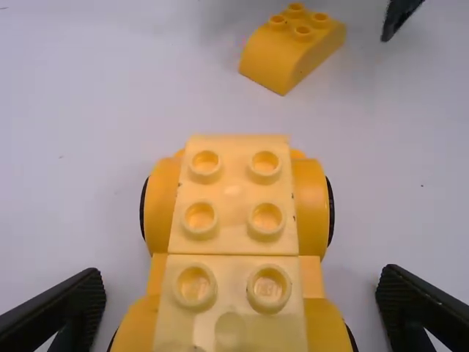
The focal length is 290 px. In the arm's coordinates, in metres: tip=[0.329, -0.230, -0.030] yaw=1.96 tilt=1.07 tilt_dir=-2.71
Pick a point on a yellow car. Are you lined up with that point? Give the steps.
Yellow car: pixel (233, 221)
Where the gripper would land if it went straight down: (242, 282)
Error right in the image ≈ 0.000 m
Error up in the image ≈ 0.007 m
Image right, in the arm's axes = (cos(yaw), sin(yaw)) = (cos(1.96), sin(1.96)) = (-0.379, 0.925)
Image up, in the arm's axes = (-sin(yaw), cos(yaw)) = (-0.925, -0.379)
Move = error right × image right + error up × image up = 0.000 × (-0.379, 0.925) + 0.007 × (-0.925, -0.379) = (-0.006, -0.003) m
Goal = tip + move = (0.329, -0.230) + (-0.006, -0.003) = (0.323, -0.233) m
Distance to move = √((-0.006)² + (-0.003)²) = 0.007 m
Lined up (within 0.02 m)? 0.007 < 0.02, so yes
